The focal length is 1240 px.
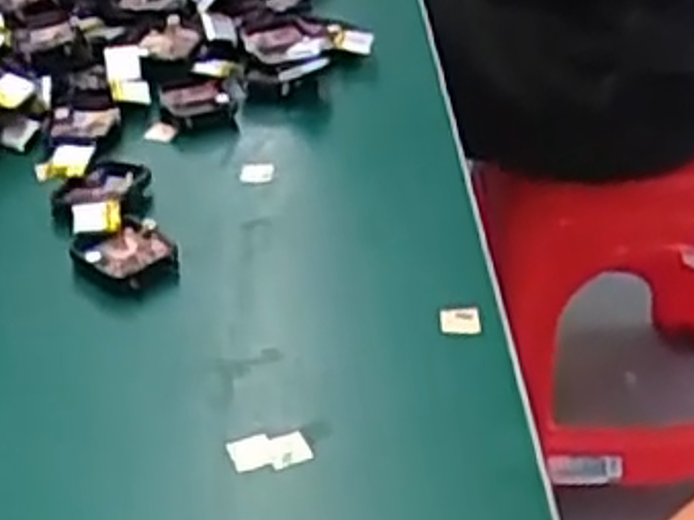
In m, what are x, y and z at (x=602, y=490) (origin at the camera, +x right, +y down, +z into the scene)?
(0.259, 0.234, 1.278)

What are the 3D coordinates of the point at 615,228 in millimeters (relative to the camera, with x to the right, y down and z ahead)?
(253, -30, 1195)

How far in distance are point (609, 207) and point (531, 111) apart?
0.19 m

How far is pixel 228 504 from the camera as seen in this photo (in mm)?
438

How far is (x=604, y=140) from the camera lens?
111.6 cm

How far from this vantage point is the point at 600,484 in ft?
4.24

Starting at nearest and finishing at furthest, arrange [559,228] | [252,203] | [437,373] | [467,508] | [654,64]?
1. [467,508]
2. [437,373]
3. [252,203]
4. [654,64]
5. [559,228]

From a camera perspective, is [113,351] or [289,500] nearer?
[289,500]

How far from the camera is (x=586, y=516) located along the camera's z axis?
124.9 cm

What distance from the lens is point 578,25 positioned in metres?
1.04

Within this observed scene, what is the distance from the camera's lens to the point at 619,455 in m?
1.29

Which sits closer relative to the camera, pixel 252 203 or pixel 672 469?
pixel 252 203

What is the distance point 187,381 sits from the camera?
492 mm

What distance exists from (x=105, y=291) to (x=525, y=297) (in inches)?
29.46

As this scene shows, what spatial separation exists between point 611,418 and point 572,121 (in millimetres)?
602

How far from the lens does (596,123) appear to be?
109.2 cm

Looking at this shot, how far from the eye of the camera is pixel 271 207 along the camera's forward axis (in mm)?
593

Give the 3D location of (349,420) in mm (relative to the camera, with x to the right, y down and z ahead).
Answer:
(1, 60, 467)

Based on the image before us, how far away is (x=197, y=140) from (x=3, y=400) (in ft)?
0.68

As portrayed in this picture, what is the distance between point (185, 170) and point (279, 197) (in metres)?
0.05

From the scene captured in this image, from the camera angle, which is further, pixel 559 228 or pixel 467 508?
pixel 559 228

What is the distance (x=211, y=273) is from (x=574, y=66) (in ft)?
1.86

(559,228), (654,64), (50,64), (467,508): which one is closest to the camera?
(467,508)
